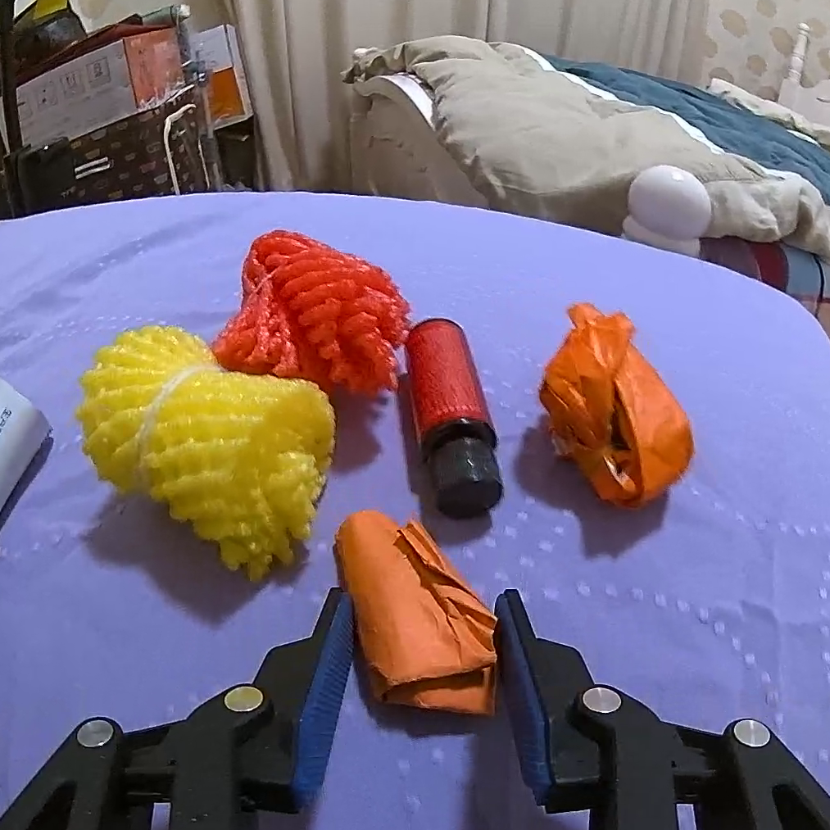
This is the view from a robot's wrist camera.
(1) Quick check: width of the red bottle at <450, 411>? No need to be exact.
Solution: 22 mm.
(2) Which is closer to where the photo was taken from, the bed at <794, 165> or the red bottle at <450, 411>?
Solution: The red bottle.
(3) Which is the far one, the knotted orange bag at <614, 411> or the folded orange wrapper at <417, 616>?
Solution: The knotted orange bag.
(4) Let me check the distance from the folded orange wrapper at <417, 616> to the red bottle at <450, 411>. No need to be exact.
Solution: 61 mm.
